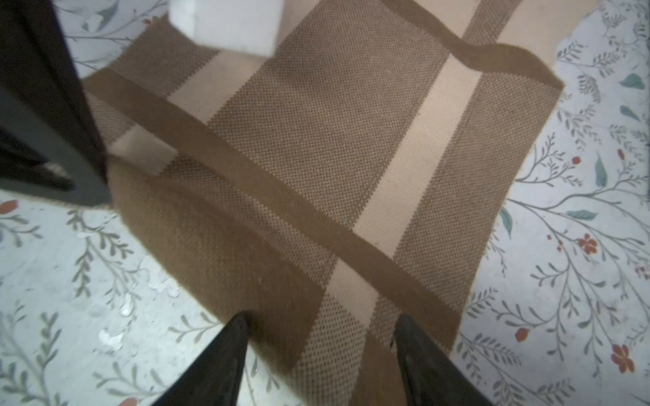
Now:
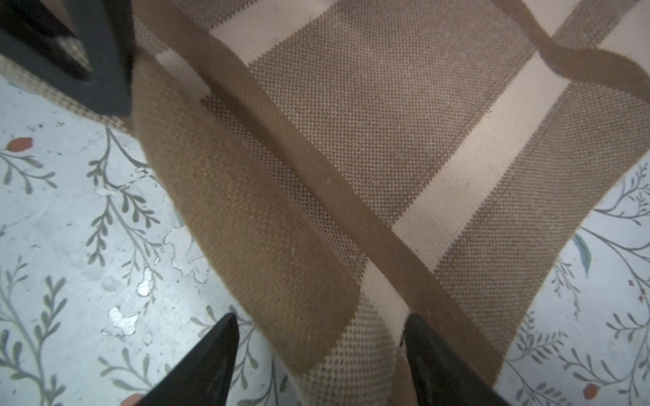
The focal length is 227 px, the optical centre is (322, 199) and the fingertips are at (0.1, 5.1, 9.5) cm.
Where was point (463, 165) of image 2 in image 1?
[403, 164]
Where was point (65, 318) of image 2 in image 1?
[61, 345]
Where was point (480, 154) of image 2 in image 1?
[416, 151]
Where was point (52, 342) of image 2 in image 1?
[52, 366]
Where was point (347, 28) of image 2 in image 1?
[287, 72]
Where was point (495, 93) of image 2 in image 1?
[421, 98]
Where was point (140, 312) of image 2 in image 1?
[125, 330]
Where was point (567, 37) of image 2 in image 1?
[474, 36]
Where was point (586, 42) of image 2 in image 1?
[488, 39]
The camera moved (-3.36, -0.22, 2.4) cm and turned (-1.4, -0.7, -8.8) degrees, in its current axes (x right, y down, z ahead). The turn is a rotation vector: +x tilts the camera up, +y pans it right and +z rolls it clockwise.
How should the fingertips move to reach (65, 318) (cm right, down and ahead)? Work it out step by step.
Same point in image 1: (61, 345)
Lens distortion: small, but non-square pixels can throw off triangulation
Depth by eye: about 10.7 cm
Right of the camera: about -12.1 cm
Down from the camera: about 5.2 cm
From the fingertips = (right, down, depth) - fingertips = (-12.1, 5.2, 10.7) - (0.1, 5.1, 9.5) = (-12.2, 0.1, 1.2) cm
Between the fingers? no
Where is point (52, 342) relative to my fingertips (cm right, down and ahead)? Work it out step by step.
Same point in image 1: (52, 366)
Lens distortion: small, but non-square pixels can throw off triangulation
Depth by eye: about 10.5 cm
Right of the camera: about -12.5 cm
Down from the camera: about 6.2 cm
From the fingertips = (right, down, depth) - fingertips = (-12.5, 6.2, 10.5) - (0.1, 5.1, 9.5) = (-12.6, 1.1, 1.0) cm
Between the fingers? no
